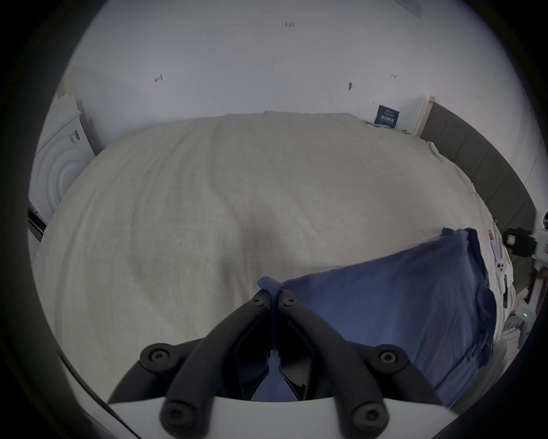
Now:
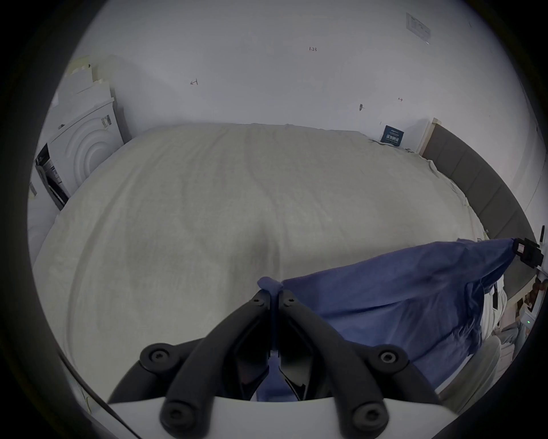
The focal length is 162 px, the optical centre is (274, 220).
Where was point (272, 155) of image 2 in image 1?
[243, 151]
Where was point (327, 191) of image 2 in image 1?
[317, 196]
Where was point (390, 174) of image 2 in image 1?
[392, 162]
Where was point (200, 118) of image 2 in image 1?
[170, 116]
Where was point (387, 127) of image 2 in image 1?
[381, 107]
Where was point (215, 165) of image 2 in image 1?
[173, 174]
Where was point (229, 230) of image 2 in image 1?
[182, 272]
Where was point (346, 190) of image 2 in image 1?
[342, 190]
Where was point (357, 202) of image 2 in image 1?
[358, 207]
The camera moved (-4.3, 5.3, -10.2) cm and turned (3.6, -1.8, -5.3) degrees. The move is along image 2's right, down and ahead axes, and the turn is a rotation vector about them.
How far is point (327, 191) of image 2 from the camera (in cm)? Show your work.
Same point in image 1: (317, 196)
Lens distortion: small
Without the rotation = (317, 196) rotated by (-3.6, 1.8, 5.3) degrees = (324, 210)
Disparity in y = 210 - 191 = 19 px
Pixels from centre = 210 - 220 = -10 px
Depth = (focal length × move down - pixels from centre × move ahead) / disparity = (162 × 5.3 - (-10) × (-10.2)) / 19 = (858.6 - 102) / 19 = 756.6 / 19 = 39.8 cm
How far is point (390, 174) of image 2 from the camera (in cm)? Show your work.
Same point in image 1: (392, 162)
Lens distortion: too large to triangulate
Depth by eye ≈ 49.9 cm
